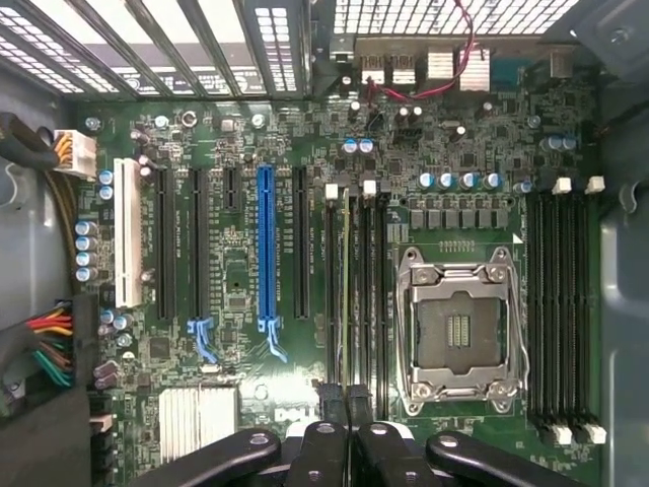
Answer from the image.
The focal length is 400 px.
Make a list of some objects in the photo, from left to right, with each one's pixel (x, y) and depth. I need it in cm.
- multicolored cable bundle: [54, 329], 20.8 cm
- multicolored cable bundle: [63, 146], 21.3 cm
- white expansion slot: [128, 242], 22.8 cm
- black memory slot: [165, 280], 23.3 cm
- silver heatsink: [191, 420], 23.4 cm
- black memory slot: [199, 181], 23.3 cm
- black memory slot: [232, 191], 23.4 cm
- blue expansion slot: [268, 320], 23.4 cm
- green motherboard: [276, 237], 24.3 cm
- black memory slot: [301, 230], 24.2 cm
- black memory slot: [331, 248], 24.3 cm
- black memory slot: [365, 237], 24.3 cm
- black memory slot: [380, 233], 24.2 cm
- silver CPU socket: [458, 336], 24.3 cm
- red wire: [470, 45], 20.4 cm
- black memory slot: [534, 239], 24.3 cm
- black memory slot: [549, 265], 24.2 cm
- black memory slot: [566, 257], 24.2 cm
- black memory slot: [582, 212], 24.3 cm

